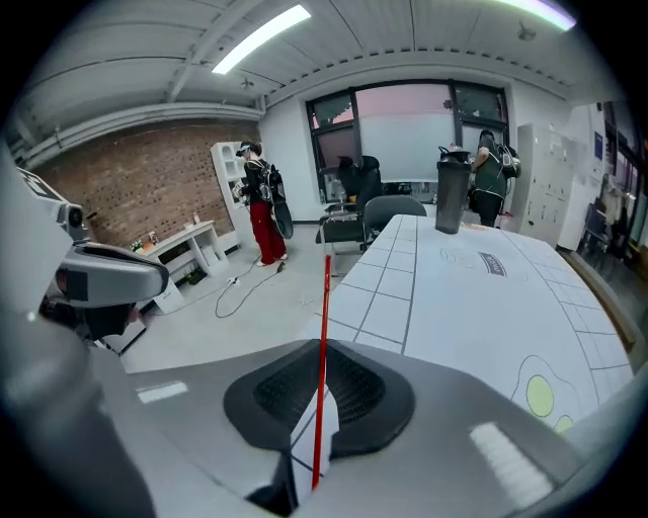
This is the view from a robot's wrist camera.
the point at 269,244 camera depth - 189 cm.
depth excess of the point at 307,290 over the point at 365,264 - 117 cm.
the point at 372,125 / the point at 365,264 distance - 301 cm.
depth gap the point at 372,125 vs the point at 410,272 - 179 cm.
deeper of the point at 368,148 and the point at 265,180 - The point at 368,148.
